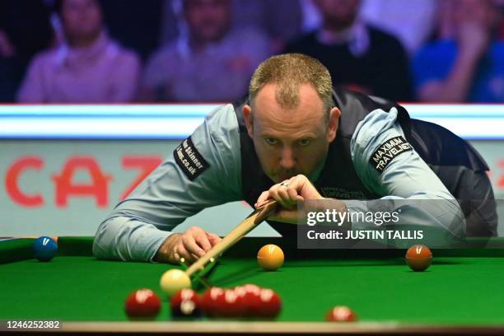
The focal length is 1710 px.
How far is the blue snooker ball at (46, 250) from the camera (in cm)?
604.5
